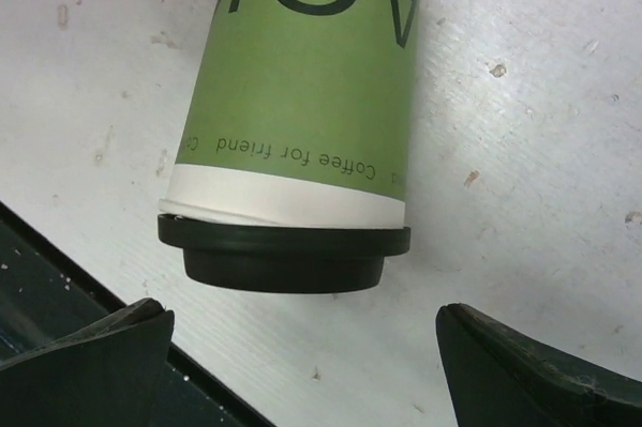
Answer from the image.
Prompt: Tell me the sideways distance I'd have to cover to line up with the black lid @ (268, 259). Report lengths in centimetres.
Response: 0.9 left

